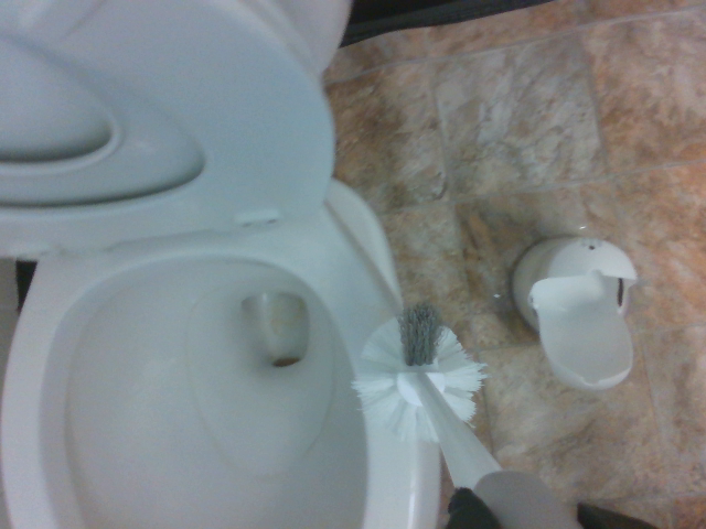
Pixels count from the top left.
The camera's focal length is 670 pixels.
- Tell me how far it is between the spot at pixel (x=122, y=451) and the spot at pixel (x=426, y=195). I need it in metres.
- I get 0.484 metres.
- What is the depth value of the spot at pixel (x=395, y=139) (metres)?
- Depth: 0.905 metres.
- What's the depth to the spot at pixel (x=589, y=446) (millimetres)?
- I'd estimate 820 millimetres.
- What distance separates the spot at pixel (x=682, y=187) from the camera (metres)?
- It's roughly 0.831 metres from the lens.
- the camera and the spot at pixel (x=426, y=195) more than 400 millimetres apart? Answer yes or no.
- Yes.
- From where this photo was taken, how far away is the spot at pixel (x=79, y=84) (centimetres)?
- Roughly 33.1 centimetres from the viewpoint.
